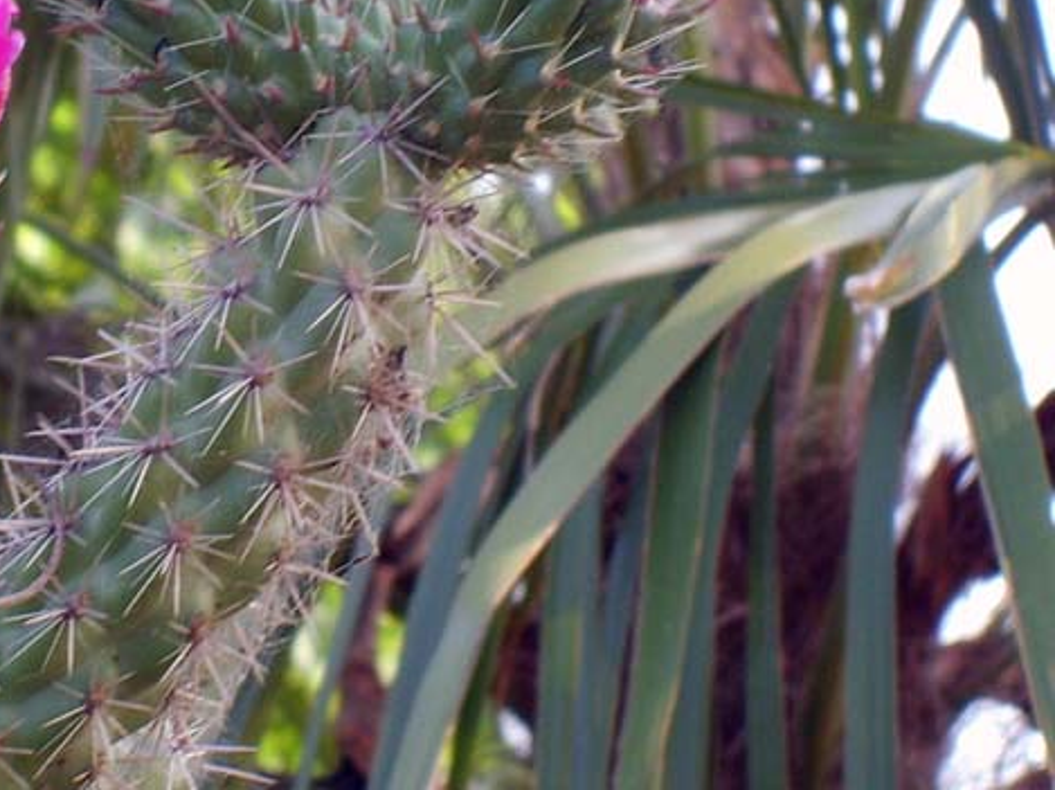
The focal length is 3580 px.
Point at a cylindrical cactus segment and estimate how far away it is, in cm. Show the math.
Pixel: (374, 34)
Endpoints: (86, 16), (644, 48)
Size in the image = sqrt((644 - 86)**2 + (48 - 16)**2) = 559 px
True size ~ 8.5 cm
Depth = focal length * true size / size in the image = 3580 * 8.5 / 559 = 54.4 cm
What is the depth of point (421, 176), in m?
0.536
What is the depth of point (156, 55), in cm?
55.6
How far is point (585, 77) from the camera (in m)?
0.543
